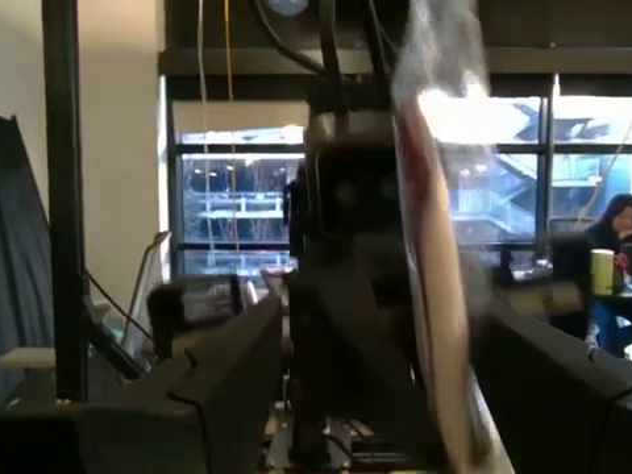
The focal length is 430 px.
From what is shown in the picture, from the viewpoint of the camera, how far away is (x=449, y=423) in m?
0.10

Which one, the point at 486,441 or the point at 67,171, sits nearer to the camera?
the point at 486,441

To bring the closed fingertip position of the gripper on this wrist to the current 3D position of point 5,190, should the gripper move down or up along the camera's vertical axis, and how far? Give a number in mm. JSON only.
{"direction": "up", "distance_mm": 300}

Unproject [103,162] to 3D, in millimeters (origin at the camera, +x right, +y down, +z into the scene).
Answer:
(-1695, -595, 3495)

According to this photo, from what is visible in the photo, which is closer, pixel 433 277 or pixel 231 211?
pixel 433 277

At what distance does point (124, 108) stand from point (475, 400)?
12.719ft

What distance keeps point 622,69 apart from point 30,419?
4.26 meters

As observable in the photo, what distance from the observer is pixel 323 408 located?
6.27 inches

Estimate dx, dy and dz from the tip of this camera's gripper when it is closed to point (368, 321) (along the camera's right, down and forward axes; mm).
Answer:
(1, 10, 36)

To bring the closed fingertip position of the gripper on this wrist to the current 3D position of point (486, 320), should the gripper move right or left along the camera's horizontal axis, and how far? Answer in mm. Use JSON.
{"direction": "right", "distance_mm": 20}

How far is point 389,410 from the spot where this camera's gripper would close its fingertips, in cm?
3.3

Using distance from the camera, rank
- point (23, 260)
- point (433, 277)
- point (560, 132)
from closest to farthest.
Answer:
point (433, 277) < point (23, 260) < point (560, 132)

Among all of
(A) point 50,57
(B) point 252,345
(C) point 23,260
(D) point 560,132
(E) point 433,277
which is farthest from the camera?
(D) point 560,132

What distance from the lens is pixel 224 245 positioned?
12.352 feet

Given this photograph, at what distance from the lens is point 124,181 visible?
3509 millimetres

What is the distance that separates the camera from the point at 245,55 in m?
3.54

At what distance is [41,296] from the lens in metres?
2.87

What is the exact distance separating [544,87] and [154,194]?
3291 mm

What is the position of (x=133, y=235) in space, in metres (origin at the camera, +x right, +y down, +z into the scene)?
(-1.465, -0.016, 3.519)

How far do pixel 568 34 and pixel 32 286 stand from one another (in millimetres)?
4289

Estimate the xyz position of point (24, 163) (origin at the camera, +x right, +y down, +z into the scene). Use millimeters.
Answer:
(-1899, -477, 2871)

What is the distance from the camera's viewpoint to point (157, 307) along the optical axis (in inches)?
6.61

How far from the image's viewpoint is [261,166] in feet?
12.09

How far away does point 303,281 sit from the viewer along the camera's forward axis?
0.16 m

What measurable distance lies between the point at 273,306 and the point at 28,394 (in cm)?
172.5

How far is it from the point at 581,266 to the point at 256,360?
6.53 inches

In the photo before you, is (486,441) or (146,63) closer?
(486,441)
